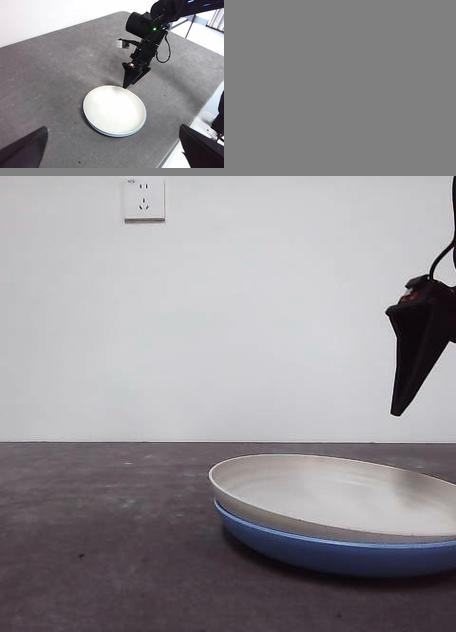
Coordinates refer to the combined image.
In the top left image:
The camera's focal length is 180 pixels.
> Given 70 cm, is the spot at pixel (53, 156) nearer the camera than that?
Yes.
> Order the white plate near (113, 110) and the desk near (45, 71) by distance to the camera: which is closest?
white plate
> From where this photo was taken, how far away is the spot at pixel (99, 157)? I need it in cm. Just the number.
47.5
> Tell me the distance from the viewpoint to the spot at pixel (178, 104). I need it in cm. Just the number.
65.7
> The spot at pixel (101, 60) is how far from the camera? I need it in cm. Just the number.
80.6
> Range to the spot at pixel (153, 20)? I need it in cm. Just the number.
49.8
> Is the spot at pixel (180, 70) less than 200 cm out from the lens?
Yes.
